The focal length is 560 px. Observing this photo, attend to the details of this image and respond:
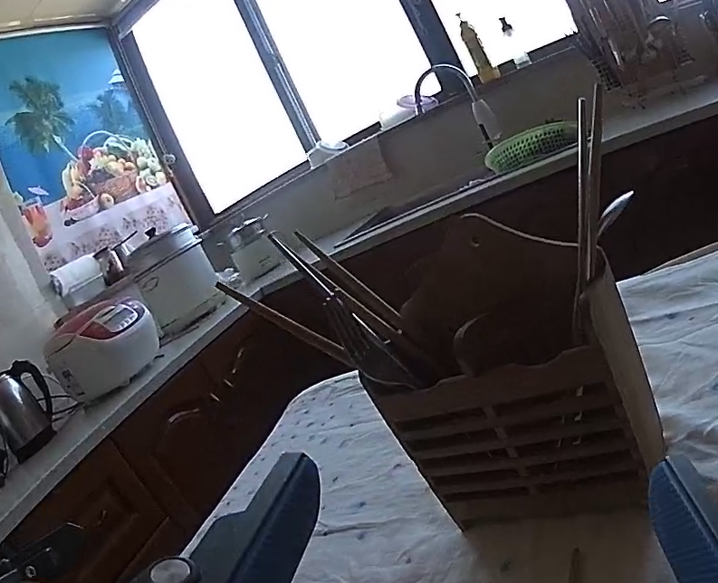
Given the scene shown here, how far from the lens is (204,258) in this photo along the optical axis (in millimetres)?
1716

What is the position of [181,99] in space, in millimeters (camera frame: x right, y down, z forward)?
(-831, -854, 2330)

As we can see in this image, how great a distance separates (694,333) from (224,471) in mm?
1262

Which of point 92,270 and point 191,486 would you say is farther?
point 92,270

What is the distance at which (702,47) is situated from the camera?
1275 millimetres

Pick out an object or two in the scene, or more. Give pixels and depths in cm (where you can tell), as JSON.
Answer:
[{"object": "wooden utensil holder", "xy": [521, 426], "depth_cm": 28.1}, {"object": "spoon", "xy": [609, 218]}]

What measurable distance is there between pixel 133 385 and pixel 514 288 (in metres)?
1.18

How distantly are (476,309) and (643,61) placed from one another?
1.37 m

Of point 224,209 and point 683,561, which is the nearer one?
point 683,561

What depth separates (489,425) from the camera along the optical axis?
288 millimetres

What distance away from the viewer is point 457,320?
336mm

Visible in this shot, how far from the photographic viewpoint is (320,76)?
2.10m

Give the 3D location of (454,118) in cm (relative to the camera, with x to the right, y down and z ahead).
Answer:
(30.2, -57.7, 176.8)

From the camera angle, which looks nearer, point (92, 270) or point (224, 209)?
point (92, 270)

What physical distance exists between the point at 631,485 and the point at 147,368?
132.0cm

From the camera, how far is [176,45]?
2.24 meters

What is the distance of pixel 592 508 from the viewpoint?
282 millimetres

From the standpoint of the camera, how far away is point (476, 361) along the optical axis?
282 mm
